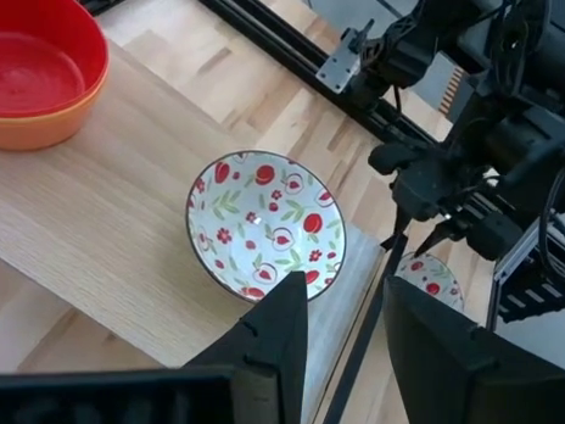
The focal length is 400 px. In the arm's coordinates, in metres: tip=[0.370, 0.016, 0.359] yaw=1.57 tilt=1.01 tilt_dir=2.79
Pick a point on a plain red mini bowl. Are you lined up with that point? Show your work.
Plain red mini bowl: at (15, 53)
Spot straight below the gripper: (185, 398)
Error right in the picture ≈ -0.171 m
Error up in the picture ≈ 0.220 m
Picture right, in the arm's axes = (cos(yaw), sin(yaw)) = (cos(1.57), sin(1.57)) = (0.001, 1.000)
Picture up, in the arm's axes = (-sin(yaw), cos(yaw)) = (-1.000, 0.001)
Move = error right · picture right + error up · picture up = -0.171 · (0.001, 1.000) + 0.220 · (-1.000, 0.001) = (-0.220, -0.171) m
New position = tip + move = (0.370, 0.016) + (-0.220, -0.171) = (0.150, -0.155) m
Length of the move = √((-0.220)² + (-0.171)²) = 0.279 m
Lined up (within 0.02 m)? 0.279 ≥ 0.02, so no
